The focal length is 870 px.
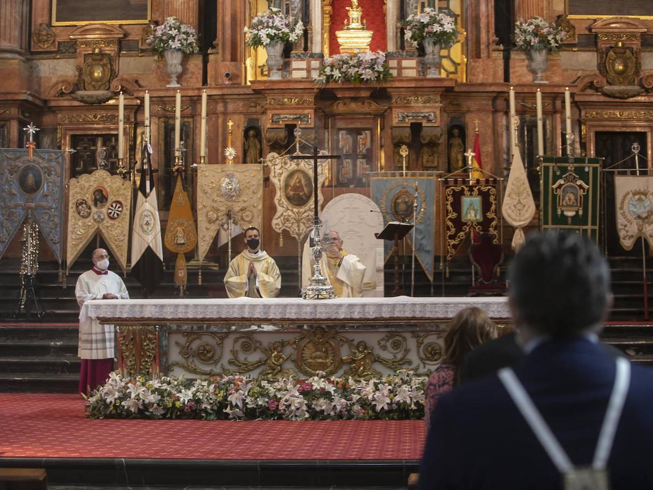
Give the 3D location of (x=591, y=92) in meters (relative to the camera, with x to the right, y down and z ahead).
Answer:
(4.59, -2.64, 15.07)

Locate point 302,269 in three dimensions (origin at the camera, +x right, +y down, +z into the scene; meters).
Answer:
(-0.32, 0.33, 11.59)

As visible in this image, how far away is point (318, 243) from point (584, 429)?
724cm

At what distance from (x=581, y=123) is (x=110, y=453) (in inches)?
438

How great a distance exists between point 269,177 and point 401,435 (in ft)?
24.3

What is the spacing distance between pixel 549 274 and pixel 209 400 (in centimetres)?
679

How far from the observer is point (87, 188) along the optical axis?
523 inches

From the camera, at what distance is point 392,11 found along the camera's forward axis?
1456 cm

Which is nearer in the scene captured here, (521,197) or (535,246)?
(535,246)

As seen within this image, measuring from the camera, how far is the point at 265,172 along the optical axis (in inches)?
554

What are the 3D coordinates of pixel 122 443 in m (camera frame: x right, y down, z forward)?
(-1.65, 1.60, 6.99)

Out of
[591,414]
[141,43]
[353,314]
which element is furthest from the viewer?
[141,43]

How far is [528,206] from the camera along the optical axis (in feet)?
42.6

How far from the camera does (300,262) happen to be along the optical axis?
13.2m

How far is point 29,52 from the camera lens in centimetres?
1571

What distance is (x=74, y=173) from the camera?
15.3 metres

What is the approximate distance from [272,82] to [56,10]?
189 inches

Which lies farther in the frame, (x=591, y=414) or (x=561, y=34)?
(x=561, y=34)

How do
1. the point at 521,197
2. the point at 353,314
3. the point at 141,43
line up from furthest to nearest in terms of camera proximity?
the point at 141,43
the point at 521,197
the point at 353,314

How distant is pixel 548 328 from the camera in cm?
183

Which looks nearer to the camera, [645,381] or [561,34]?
[645,381]

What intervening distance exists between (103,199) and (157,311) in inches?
205

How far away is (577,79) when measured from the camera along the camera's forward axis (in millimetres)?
15076
